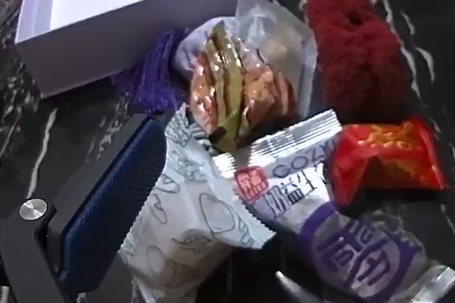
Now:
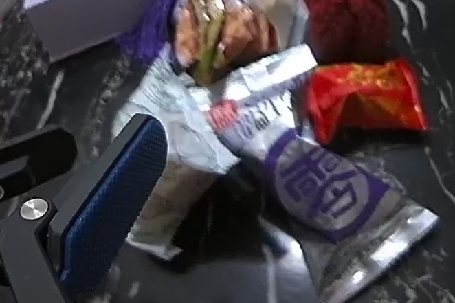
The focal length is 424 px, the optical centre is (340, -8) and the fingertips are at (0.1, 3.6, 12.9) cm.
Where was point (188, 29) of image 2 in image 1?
[204, 87]
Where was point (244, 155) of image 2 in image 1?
[278, 228]
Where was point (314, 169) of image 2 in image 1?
[351, 242]
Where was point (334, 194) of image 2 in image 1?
[370, 264]
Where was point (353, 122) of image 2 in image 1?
[373, 183]
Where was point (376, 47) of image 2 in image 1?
[395, 108]
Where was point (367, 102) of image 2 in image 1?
[388, 164]
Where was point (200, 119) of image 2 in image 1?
[226, 188]
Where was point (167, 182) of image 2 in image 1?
[195, 253]
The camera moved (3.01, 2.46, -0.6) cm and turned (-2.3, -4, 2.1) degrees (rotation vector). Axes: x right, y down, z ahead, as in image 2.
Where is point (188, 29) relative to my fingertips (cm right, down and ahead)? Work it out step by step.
In image 1: (204, 87)
Lens distortion: small
Corrected for the turn = (204, 87) rotated by (2.3, 4, -2.1) degrees = (240, 72)
Shift in x = 240 - 188 = 52 px
Pixels from centre = 240 - 340 = -100 px
Depth = (focal length * move right - pixels from centre * move ahead) / shift = (424 * 3.01 - (-100) * (-0.6)) / 52 = (1276.24 - 60) / 52 = 1216.24 / 52 = 23.4 cm
Right of the camera ≈ -8.8 cm
Down from the camera ≈ 2.2 cm
Offset = (right, down, depth) - fingertips = (-8.8, 2.2, 23.4) - (0.1, 3.6, 12.9) = (-8.9, -1.4, 10.5) cm
If I closed now, would that point be between the fingertips? no
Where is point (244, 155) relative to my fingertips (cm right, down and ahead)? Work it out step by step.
In image 1: (278, 228)
Lens distortion: noticeable, but triangulation still works here
Corrected for the turn = (278, 228) rotated by (2.3, 4, -2.1) degrees = (317, 206)
Shift in x = 317 - 244 = 73 px
Pixels from centre = 317 - 340 = -23 px
Depth = (focal length * move right - pixels from centre * move ahead) / shift = (424 * 3.01 - (-23) * (-0.6)) / 73 = (1276.24 - 13.8) / 73 = 1262.44 / 73 = 17.3 cm
Right of the camera ≈ -4.2 cm
Down from the camera ≈ 7.2 cm
Offset = (right, down, depth) - fingertips = (-4.2, 7.2, 17.3) - (0.1, 3.6, 12.9) = (-4.3, 3.6, 4.4) cm
If I closed now, would that point be between the fingertips? no
